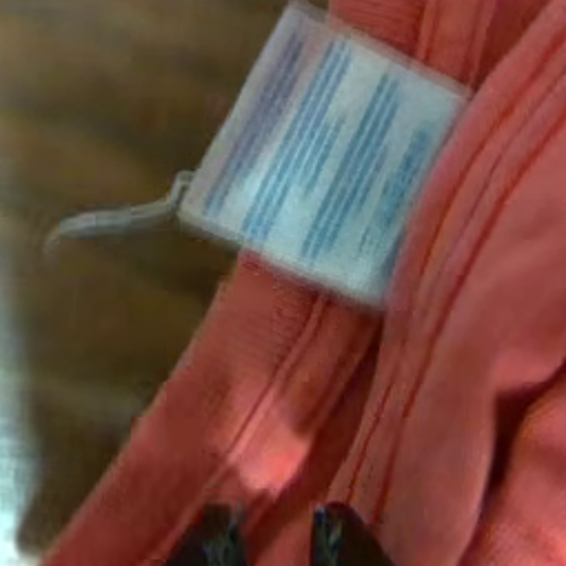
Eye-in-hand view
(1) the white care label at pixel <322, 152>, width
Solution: Roughly 2.9 centimetres.
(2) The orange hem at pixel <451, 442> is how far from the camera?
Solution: The depth is 10.2 centimetres.
